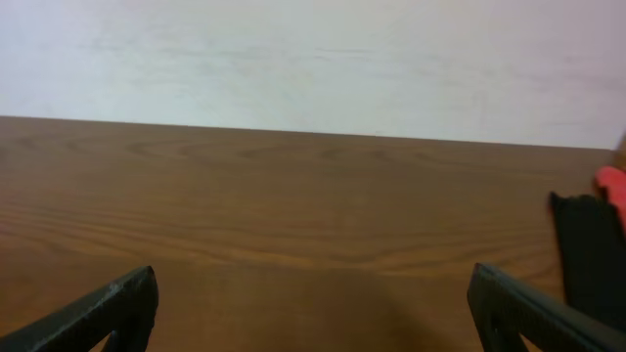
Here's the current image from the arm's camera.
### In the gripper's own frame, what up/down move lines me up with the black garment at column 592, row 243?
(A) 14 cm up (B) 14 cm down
B

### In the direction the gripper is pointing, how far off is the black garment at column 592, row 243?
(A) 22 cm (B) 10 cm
A

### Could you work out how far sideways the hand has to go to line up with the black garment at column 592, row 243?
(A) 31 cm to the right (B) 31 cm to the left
A

